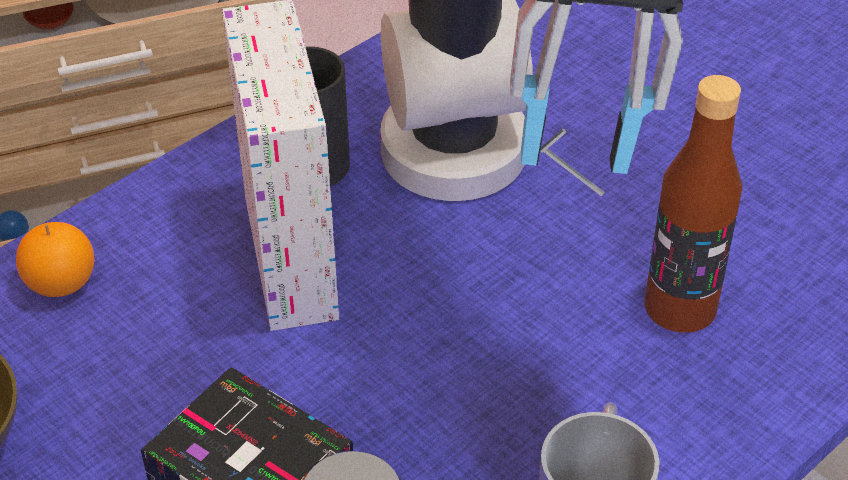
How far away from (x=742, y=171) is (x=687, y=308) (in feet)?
0.69

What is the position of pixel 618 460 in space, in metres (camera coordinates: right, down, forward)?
(0.135, 0.154, 1.012)

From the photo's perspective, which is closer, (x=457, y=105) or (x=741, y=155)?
(x=457, y=105)

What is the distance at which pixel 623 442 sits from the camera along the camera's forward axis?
3.269 feet

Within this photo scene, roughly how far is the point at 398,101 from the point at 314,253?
0.617ft

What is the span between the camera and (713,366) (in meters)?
1.16

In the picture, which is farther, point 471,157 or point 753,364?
point 471,157

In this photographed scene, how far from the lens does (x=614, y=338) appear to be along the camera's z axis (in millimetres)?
1180

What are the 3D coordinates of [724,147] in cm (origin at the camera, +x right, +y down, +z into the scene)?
(22.0, -6.8, 106.3)

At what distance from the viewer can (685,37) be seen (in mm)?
1461

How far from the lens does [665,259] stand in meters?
1.14

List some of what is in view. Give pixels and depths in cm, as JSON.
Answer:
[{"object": "bottle", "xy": [697, 215], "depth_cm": 109.1}, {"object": "hex key", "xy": [545, 149], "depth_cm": 94.2}]

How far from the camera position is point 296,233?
1.11 metres

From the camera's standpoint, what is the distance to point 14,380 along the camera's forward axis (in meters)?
1.08

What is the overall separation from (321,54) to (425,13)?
124mm

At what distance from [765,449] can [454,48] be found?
40.8cm

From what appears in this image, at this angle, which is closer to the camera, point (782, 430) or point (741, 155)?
point (782, 430)

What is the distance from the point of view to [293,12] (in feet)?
3.74
